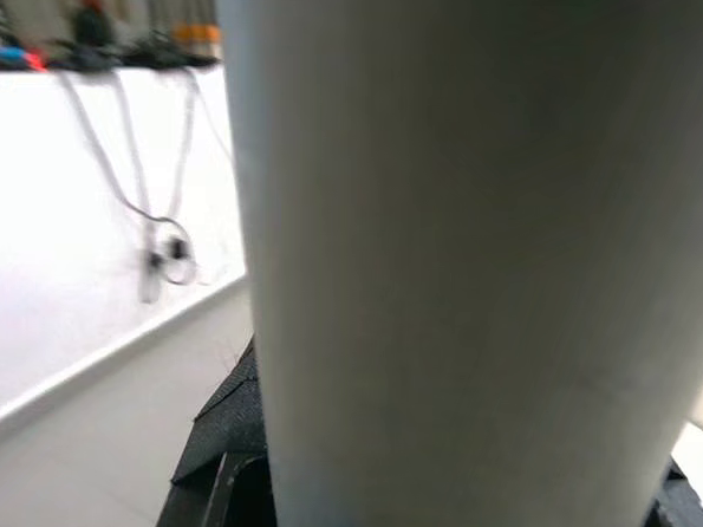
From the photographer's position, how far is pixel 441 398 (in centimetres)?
5.5

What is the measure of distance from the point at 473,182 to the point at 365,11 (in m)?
0.019

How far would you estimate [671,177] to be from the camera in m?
0.047

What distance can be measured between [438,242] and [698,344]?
3.3 cm

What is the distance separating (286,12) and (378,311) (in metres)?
0.032

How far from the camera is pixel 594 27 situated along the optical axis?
0.143ft

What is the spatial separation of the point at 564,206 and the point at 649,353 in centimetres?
2.1

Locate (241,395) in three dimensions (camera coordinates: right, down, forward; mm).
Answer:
(-18, 22, 78)

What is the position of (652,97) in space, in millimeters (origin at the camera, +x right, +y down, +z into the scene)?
(29, -16, 45)

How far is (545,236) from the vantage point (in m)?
0.048

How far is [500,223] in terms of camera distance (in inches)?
1.89

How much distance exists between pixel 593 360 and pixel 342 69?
0.135ft

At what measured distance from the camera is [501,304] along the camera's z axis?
50 mm

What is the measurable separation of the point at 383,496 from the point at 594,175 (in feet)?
0.153

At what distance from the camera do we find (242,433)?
7.1cm

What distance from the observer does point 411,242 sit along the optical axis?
0.049m

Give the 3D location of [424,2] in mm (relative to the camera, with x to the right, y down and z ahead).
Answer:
(7, -24, 43)

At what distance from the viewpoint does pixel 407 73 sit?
4.4cm
